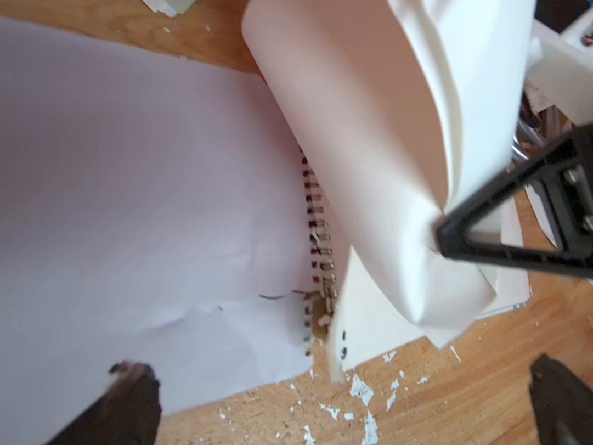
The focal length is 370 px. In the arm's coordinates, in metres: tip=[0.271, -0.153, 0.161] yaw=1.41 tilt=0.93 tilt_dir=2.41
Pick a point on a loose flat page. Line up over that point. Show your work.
Loose flat page: pixel (30, 168)
Going straight down, the gripper lands at: (183, 331)
Error right in the picture ≈ -0.079 m
Error up in the picture ≈ 0.075 m
Picture right, in the arm's axes = (cos(yaw), sin(yaw)) = (cos(1.41), sin(1.41)) = (0.160, 0.987)
Picture up, in the arm's axes = (-sin(yaw), cos(yaw)) = (-0.987, 0.160)
Move = error right * picture right + error up * picture up = -0.079 * (0.160, 0.987) + 0.075 * (-0.987, 0.160) = (-0.087, -0.066) m
New position = tip + move = (0.271, -0.153) + (-0.087, -0.066) = (0.184, -0.219) m
Distance to move = sqrt((-0.087)^2 + (-0.066)^2) = 0.109 m
Lined up to begin with (within 0.02 m)? 0.109 >= 0.02, so no
